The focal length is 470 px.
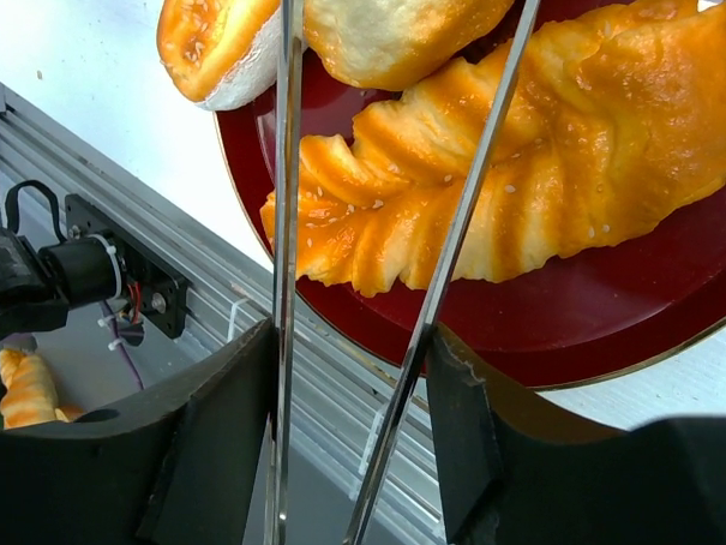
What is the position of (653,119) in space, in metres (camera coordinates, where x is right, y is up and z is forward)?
(0.091, 0.048, 0.145)

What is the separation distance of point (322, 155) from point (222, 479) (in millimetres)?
169

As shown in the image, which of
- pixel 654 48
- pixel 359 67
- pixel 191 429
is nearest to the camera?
pixel 191 429

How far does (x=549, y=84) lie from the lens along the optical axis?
16.6 centimetres

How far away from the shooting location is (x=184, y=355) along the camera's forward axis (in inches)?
17.88

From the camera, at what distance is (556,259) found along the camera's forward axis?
0.704ft

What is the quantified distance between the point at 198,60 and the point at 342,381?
22.2cm

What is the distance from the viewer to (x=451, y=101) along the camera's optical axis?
0.613ft

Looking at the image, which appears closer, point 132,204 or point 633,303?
point 633,303

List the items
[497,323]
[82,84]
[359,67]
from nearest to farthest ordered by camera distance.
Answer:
[359,67]
[497,323]
[82,84]

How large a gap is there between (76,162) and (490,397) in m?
0.543

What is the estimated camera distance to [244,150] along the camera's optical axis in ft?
0.978

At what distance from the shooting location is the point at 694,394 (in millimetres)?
198

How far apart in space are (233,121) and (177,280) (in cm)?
18.0

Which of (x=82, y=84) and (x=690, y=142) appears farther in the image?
(x=82, y=84)

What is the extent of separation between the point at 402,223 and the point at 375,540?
0.271 metres

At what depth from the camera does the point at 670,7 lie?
0.140 metres

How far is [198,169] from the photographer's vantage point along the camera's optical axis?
1.174 ft

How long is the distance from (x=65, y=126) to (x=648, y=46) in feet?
1.673

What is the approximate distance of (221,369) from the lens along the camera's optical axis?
0.103 metres

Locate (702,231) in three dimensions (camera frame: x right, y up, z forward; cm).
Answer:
(13.1, 1.6, 17.7)

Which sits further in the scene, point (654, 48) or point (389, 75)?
point (389, 75)

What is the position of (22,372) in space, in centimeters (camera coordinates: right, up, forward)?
(-49.9, -14.7, 68.6)
